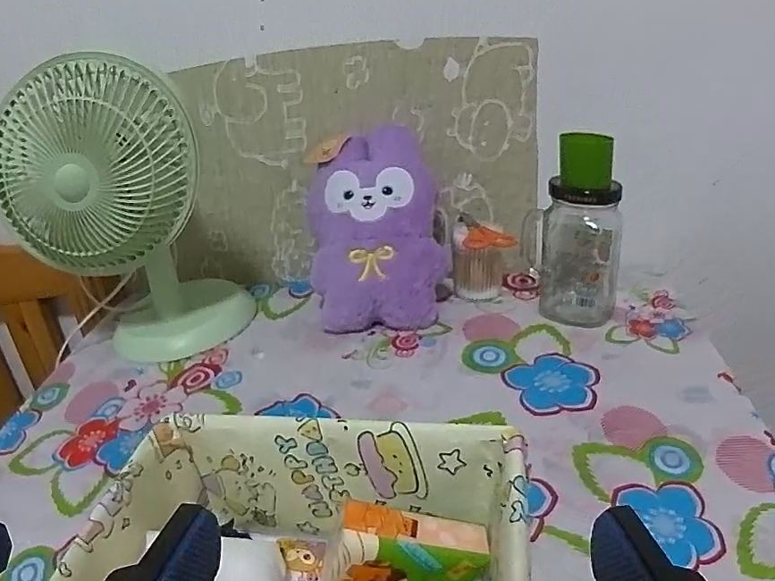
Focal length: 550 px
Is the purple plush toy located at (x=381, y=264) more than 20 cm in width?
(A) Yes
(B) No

(B) No

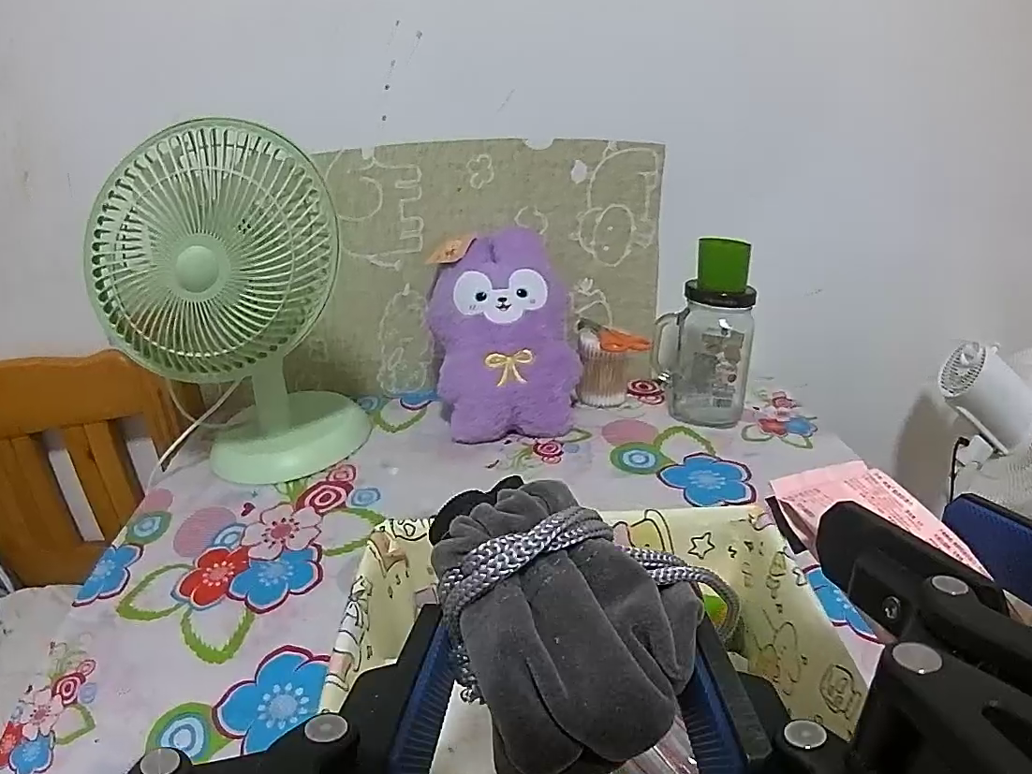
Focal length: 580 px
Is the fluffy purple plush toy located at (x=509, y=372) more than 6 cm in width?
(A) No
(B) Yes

(B) Yes

